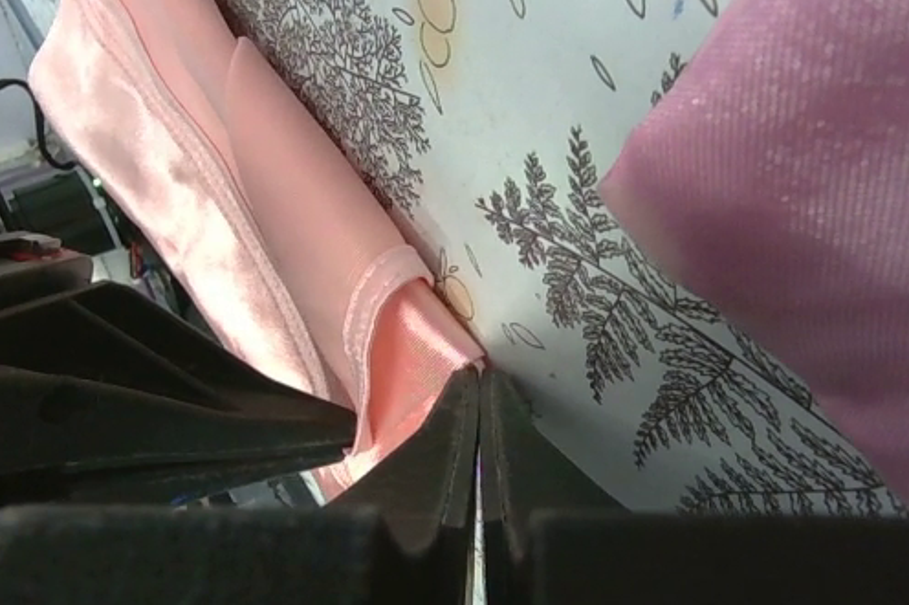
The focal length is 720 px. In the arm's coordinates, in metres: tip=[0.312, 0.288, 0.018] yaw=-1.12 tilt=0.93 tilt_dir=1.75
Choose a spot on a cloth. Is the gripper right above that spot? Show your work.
Cloth: pixel (851, 175)
Spot straight below the gripper: (497, 377)
Gap right in the image ≈ 0.065 m
Gap up in the image ≈ 0.081 m
Image right, in the arm's axes = (cos(yaw), sin(yaw)) = (cos(-1.12), sin(-1.12)) = (0.436, -0.900)
Image up, in the arm's axes = (-sin(yaw), cos(yaw)) = (0.900, 0.436)
Move = gap right × image right + gap up × image up = 0.065 × (0.436, -0.900) + 0.081 × (0.900, 0.436) = (0.101, -0.023) m
Goal = tip + move = (0.312, 0.288) + (0.101, -0.023) = (0.413, 0.265) m
Length of the move = √(0.101² + (-0.023)²) = 0.104 m
Lined up (within 0.02 m)? 0.104 ≥ 0.02, so no
